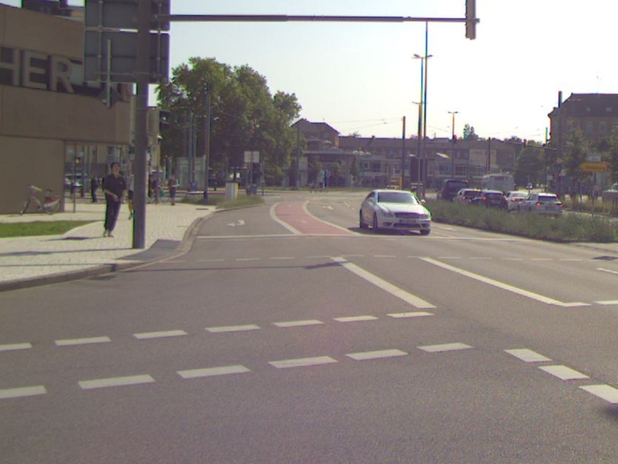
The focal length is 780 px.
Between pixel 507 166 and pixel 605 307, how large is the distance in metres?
48.8

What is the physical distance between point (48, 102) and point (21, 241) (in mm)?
16535

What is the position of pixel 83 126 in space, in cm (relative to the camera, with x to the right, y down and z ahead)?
(-918, -425, 3412)

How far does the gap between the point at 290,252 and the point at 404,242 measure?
12.3 feet

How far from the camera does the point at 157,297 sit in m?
9.75

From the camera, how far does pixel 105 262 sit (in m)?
14.1

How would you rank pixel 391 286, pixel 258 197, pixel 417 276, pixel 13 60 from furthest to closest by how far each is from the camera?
1. pixel 258 197
2. pixel 13 60
3. pixel 417 276
4. pixel 391 286

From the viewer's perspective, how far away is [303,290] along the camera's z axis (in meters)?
10.4

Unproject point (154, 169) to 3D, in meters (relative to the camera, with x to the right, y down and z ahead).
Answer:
(-10.11, -4.09, 54.69)

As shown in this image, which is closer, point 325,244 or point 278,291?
point 278,291

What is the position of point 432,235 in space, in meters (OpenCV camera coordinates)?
(3.45, 0.09, 21.55)

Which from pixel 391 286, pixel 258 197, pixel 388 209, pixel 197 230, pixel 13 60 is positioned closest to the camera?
pixel 391 286

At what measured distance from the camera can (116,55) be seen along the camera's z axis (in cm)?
1885

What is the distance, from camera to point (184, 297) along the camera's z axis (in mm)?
9765

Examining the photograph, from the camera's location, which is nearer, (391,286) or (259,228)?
(391,286)

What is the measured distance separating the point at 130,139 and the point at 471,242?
829cm

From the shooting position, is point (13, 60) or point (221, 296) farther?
point (13, 60)

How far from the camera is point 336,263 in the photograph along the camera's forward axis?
13.4m

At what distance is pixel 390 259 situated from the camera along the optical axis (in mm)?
14248

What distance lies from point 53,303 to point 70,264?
12.4ft

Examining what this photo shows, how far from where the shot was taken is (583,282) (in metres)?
11.4

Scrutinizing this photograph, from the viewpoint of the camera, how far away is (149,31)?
61.8 ft

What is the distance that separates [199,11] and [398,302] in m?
11.4
